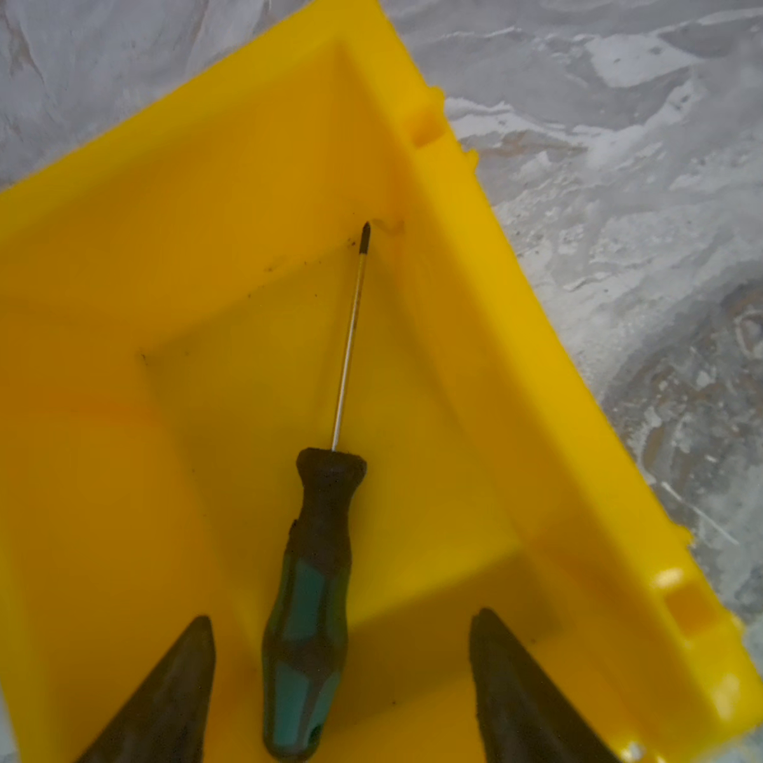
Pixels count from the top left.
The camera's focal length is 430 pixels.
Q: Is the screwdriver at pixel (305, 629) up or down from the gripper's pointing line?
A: Go down.
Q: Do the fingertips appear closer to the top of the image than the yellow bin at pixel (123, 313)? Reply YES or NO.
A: NO.
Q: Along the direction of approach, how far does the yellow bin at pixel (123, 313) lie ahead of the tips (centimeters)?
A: I'd say 7.1 cm.
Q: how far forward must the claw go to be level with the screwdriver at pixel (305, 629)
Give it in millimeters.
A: Roughly 20 mm.
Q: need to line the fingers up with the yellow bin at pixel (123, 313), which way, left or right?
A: left
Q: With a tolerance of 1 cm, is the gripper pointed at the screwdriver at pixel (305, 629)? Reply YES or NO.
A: NO
